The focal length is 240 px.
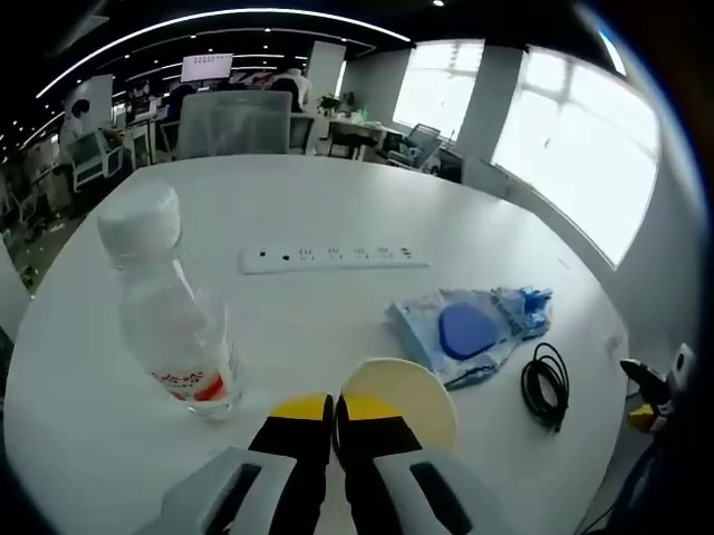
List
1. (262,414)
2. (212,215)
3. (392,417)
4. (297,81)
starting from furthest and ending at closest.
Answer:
1. (297,81)
2. (212,215)
3. (262,414)
4. (392,417)

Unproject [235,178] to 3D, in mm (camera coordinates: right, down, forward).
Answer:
(-269, -257, 496)

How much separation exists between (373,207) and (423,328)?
29.3 cm

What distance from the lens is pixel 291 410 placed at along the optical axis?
9.2cm

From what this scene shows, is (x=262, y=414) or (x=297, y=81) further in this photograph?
(x=297, y=81)

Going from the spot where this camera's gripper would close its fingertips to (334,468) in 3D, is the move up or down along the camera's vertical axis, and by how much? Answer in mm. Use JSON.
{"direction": "down", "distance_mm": 100}

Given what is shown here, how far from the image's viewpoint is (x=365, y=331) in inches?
10.03

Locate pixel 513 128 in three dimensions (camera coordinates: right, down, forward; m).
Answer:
(1.756, -1.628, 1.612)

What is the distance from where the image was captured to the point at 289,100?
74.3 cm

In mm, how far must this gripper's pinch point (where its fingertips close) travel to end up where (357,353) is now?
112

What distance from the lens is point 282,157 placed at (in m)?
0.64

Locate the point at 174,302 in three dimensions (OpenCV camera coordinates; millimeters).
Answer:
(-72, 8, 81)

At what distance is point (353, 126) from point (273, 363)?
9.621 ft

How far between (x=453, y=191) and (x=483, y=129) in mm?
2334

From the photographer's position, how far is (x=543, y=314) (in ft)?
1.04

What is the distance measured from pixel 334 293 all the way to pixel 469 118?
3.12m

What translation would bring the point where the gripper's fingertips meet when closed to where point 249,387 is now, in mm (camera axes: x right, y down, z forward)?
(-86, 44, 66)

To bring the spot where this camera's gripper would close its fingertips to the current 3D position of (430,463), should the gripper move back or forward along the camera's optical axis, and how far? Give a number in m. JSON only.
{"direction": "back", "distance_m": 0.072}

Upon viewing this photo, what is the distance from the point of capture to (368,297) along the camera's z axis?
29.1 centimetres

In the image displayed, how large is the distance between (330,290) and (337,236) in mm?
116

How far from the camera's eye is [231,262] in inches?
11.70

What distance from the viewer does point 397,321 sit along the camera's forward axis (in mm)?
260

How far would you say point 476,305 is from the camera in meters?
0.30

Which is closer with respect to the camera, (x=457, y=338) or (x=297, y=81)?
(x=457, y=338)

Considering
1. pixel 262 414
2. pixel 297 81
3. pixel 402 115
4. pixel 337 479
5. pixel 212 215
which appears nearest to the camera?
pixel 337 479

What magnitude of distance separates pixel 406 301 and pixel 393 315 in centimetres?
2.5

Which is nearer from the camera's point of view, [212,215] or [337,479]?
[337,479]
